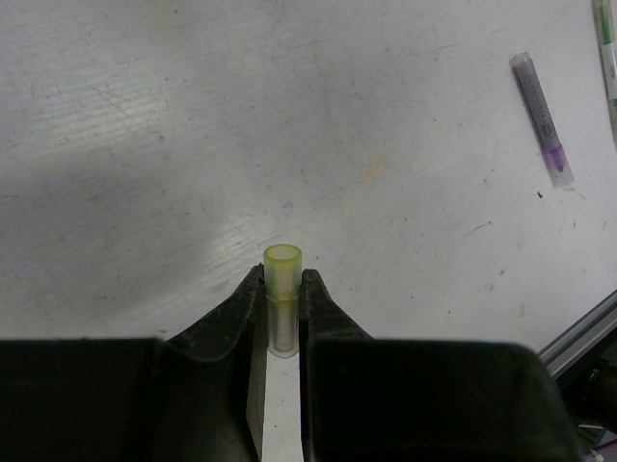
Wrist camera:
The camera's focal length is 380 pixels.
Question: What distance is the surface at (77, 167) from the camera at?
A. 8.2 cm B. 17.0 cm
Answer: B

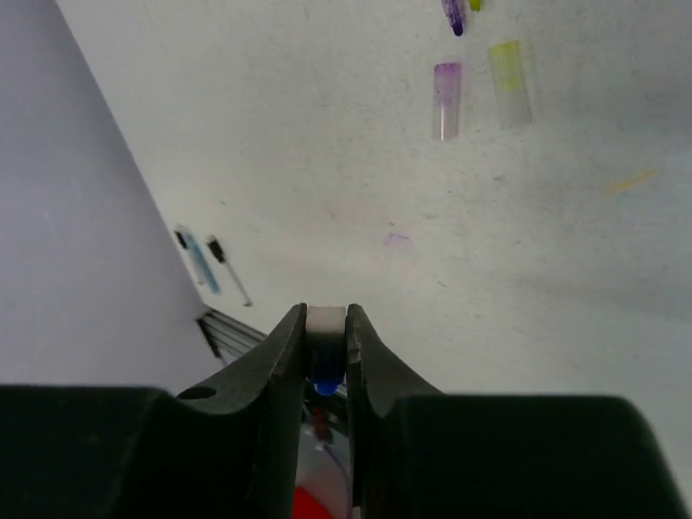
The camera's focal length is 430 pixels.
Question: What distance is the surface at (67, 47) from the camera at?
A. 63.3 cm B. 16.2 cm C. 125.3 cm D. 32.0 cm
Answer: A

